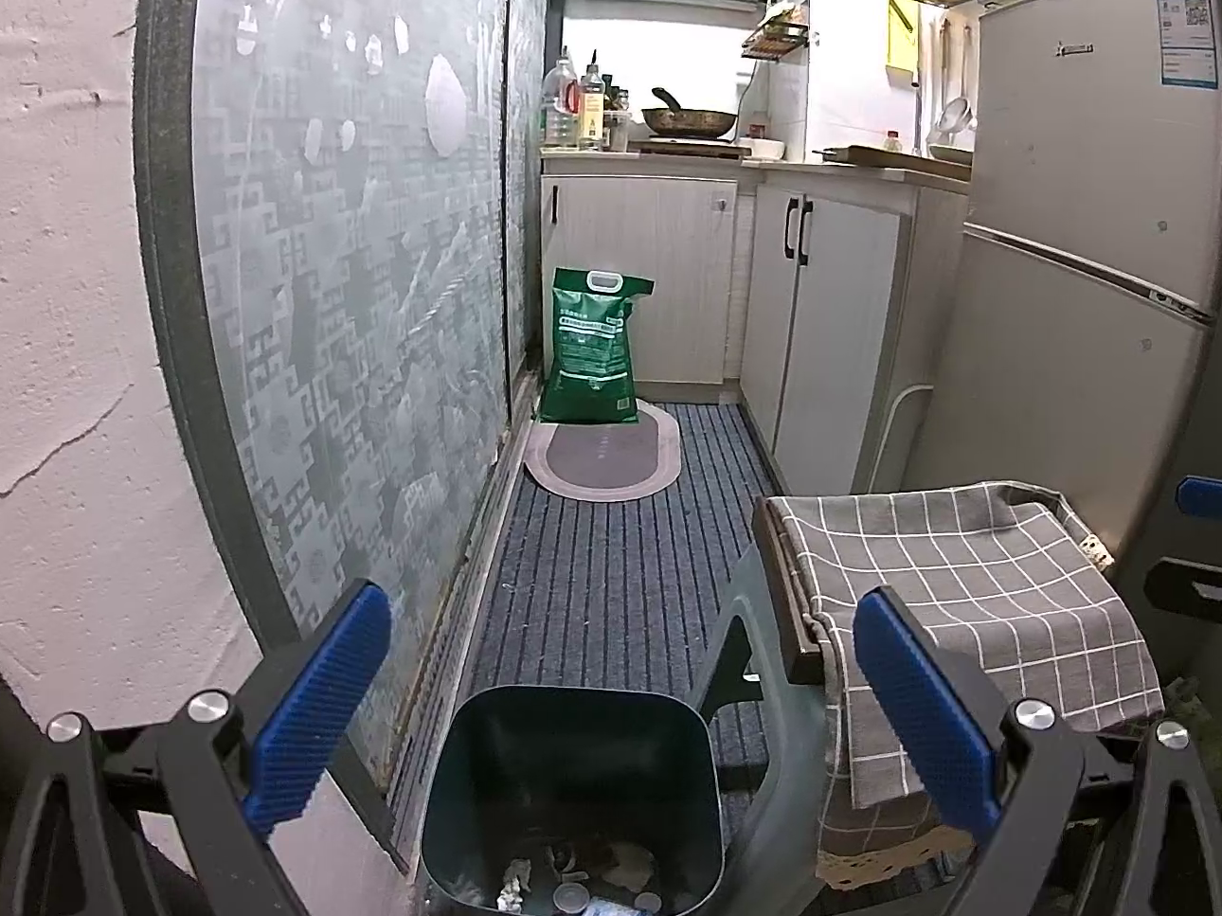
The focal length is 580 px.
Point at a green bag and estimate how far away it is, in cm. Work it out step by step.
Position in the image: (587, 387)
Opposite edges: (589, 423), (604, 271)
Span in pixels = sqrt((604 - 589)^2 + (423 - 271)^2) = 153 px
Real span ≈ 42.5 cm
Distance = focal length * real span / span in pixels = 580 * 42.5 / 153 = 161.1 cm
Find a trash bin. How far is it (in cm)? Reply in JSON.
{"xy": [556, 789], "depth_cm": 53.9}
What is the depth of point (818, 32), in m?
1.280
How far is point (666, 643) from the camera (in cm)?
90.1
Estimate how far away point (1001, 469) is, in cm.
55.5
